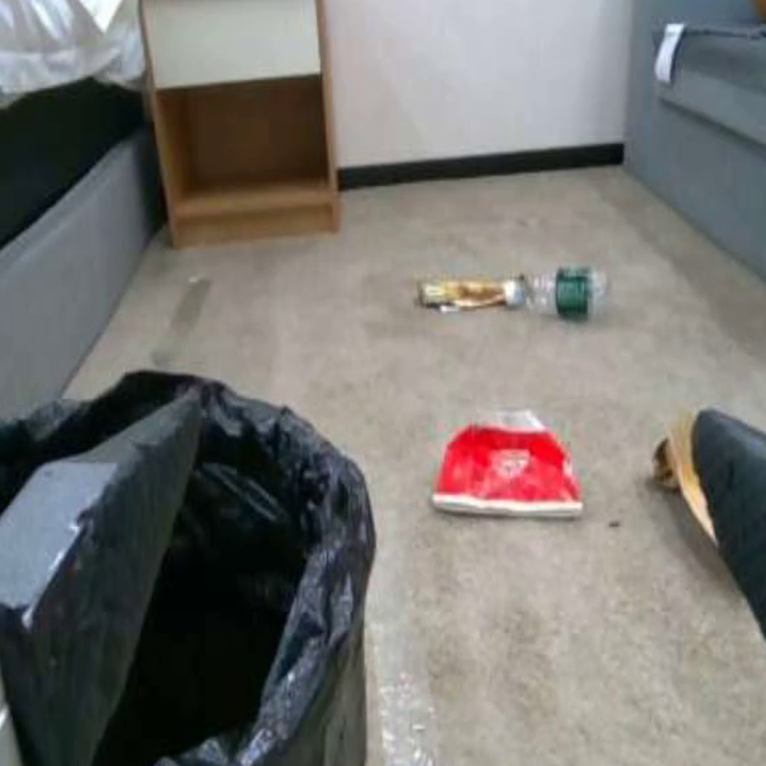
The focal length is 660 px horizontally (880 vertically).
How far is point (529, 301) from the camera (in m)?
1.18
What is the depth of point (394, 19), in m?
1.70
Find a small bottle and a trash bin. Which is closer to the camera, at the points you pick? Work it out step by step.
Small bottle: at (571, 293), depth ≈ 110.2 cm
Trash bin: at (261, 758), depth ≈ 20.7 cm
Depths: 20.7 < 110.2
Closer to the camera: trash bin
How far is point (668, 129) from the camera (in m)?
1.53
